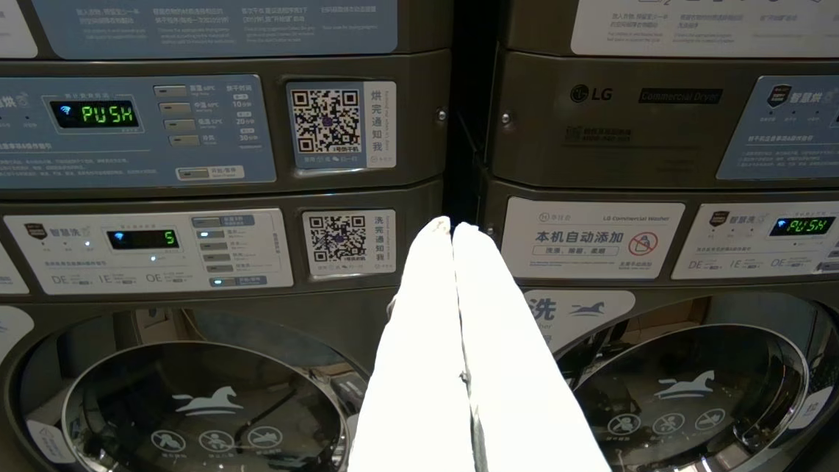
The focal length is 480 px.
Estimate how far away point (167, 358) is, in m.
0.659
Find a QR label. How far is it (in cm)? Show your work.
Position in the image: (350, 236)
Endpoints: (306, 244), (395, 241)
Apparent span = √((395 - 306)² + (244 - 241)²) = 89 px
Physical span ≈ 10.1 cm
Depth = focal length × physical span / apparent span = 480 × 10.1 / 89 = 54.5 cm
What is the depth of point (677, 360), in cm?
71.7
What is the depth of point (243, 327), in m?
0.620
